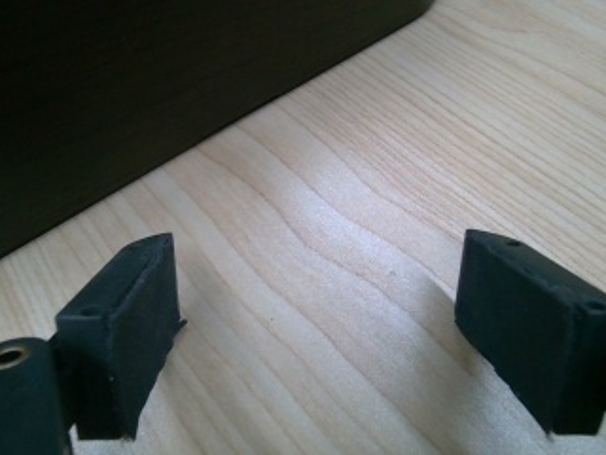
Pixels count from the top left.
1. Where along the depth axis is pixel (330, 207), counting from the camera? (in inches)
approx. 4.7 in
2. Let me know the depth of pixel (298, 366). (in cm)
approx. 9.8 cm
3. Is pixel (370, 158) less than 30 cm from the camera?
yep
